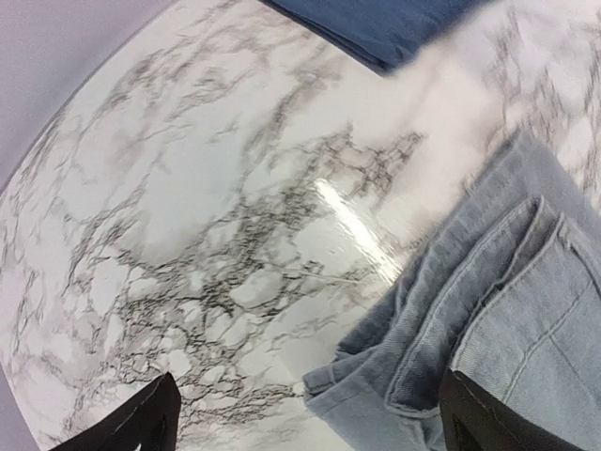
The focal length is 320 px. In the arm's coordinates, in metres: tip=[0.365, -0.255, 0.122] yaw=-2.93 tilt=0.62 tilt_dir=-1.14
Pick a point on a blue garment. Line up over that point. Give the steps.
Blue garment: at (382, 33)
Where the gripper would land: (336, 340)
Offset right in the picture ≈ 0.049 m
Offset up in the picture ≈ 0.224 m
Picture right, in the arm's axes = (cos(yaw), sin(yaw)) = (cos(-2.93), sin(-2.93)) = (-0.978, -0.210)
Picture up, in the arm's axes = (-sin(yaw), cos(yaw)) = (0.210, -0.978)
Move = offset right × picture right + offset up × picture up = 0.049 × (-0.978, -0.210) + 0.224 × (0.210, -0.978) = (-0.001, -0.229) m
Target = tip + move = (0.365, -0.255) + (-0.001, -0.229) = (0.364, -0.484) m
Distance to move = √((-0.001)² + (-0.229)²) = 0.229 m
Lined up already (within 0.02 m)? 0.229 ≥ 0.02, so no
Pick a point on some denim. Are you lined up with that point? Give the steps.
Denim: at (495, 303)
Where the gripper would land: (336, 340)
Offset right in the picture ≈ 0.093 m
Offset up in the picture ≈ 0.022 m
Picture right, in the arm's axes = (cos(yaw), sin(yaw)) = (cos(-2.93), sin(-2.93)) = (-0.978, -0.210)
Picture up, in the arm's axes = (-sin(yaw), cos(yaw)) = (0.210, -0.978)
Move = offset right × picture right + offset up × picture up = 0.093 × (-0.978, -0.210) + 0.022 × (0.210, -0.978) = (-0.086, -0.041) m
Target = tip + move = (0.365, -0.255) + (-0.086, -0.041) = (0.279, -0.296) m
Distance to move = √((-0.086)² + (-0.041)²) = 0.095 m
Lined up (within 0.02 m)? 0.095 ≥ 0.02, so no
